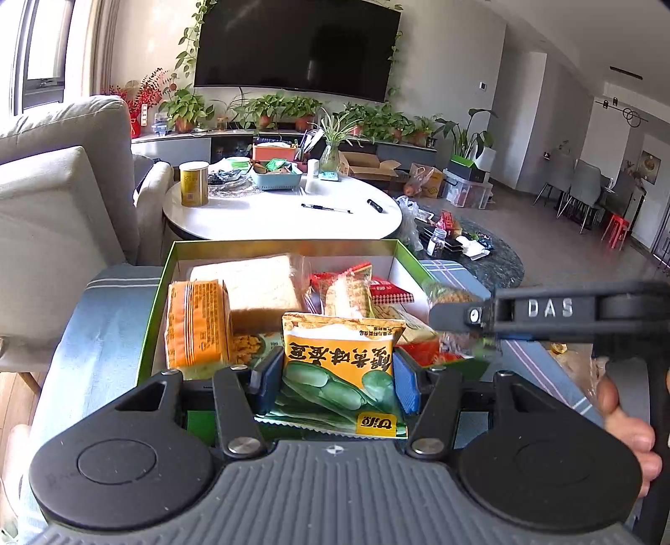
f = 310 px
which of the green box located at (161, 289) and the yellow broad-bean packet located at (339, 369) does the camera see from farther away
The green box
